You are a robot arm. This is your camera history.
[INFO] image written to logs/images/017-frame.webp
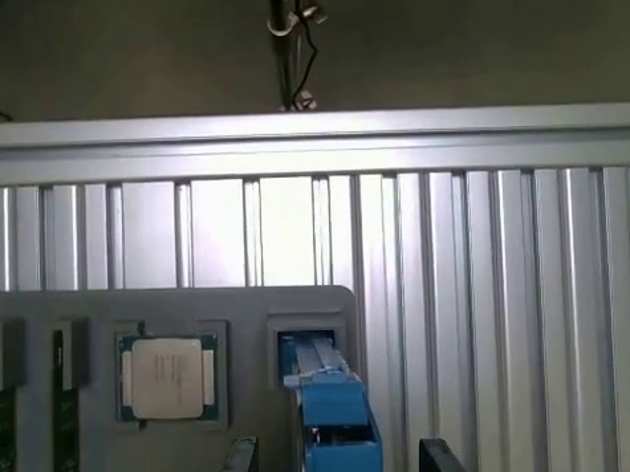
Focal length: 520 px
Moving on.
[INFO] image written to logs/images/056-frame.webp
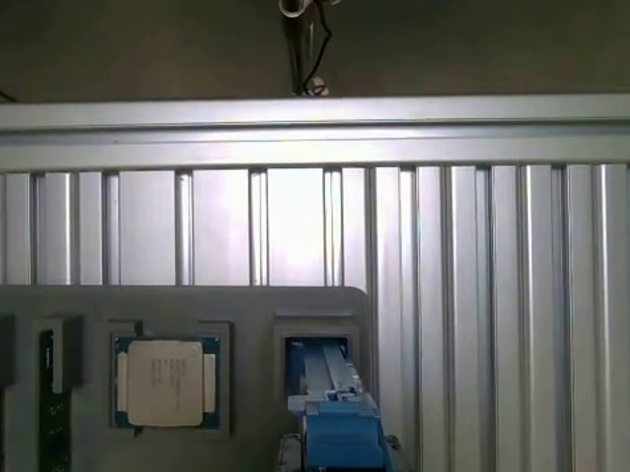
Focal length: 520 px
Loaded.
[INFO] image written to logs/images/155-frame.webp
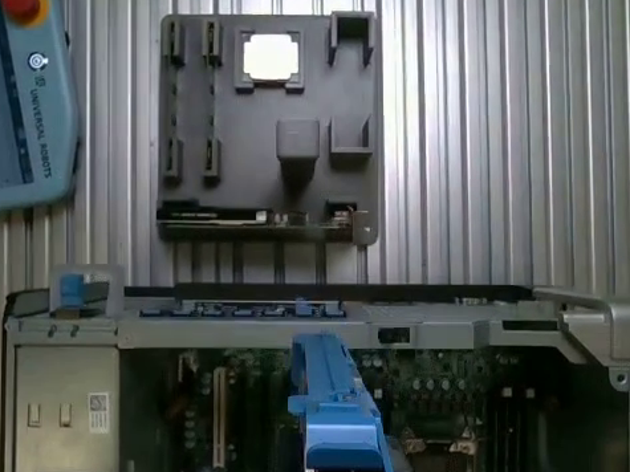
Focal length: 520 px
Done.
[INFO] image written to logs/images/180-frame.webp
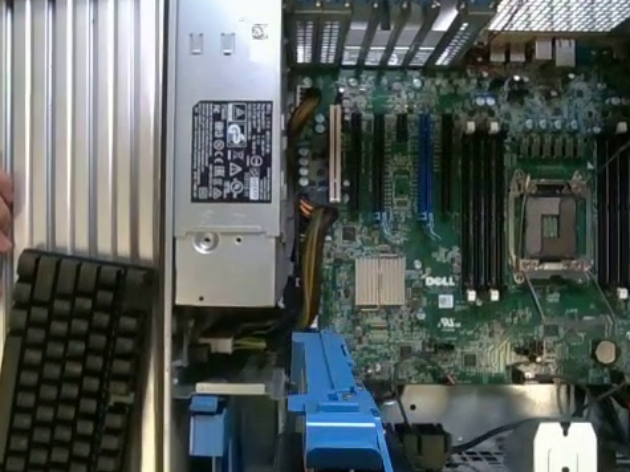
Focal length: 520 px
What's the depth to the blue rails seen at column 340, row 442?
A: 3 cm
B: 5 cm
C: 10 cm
C
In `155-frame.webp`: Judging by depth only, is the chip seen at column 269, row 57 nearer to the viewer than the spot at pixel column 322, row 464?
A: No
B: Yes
A
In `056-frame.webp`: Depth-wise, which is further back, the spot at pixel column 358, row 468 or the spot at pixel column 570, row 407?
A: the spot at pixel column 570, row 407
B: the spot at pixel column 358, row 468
A
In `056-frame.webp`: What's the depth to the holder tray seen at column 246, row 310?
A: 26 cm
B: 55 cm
A
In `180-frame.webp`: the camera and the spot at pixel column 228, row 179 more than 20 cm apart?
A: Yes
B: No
A
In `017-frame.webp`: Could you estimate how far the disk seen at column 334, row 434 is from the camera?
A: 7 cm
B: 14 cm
B
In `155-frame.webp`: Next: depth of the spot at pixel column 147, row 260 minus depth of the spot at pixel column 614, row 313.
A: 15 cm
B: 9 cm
A
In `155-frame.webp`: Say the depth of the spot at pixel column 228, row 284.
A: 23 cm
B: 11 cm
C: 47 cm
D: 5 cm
C
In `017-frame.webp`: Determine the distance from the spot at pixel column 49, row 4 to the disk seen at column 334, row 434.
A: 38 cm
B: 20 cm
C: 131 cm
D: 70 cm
C
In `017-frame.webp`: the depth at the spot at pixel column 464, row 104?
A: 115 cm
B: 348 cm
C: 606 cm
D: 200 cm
A
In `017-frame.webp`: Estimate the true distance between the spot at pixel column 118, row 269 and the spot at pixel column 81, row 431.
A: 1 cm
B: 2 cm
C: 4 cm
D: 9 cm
D
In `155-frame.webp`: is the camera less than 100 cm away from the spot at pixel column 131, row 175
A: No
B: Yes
B
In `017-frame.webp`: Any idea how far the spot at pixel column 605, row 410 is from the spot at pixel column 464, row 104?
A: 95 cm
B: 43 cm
A
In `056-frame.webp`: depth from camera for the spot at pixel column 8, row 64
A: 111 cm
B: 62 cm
A
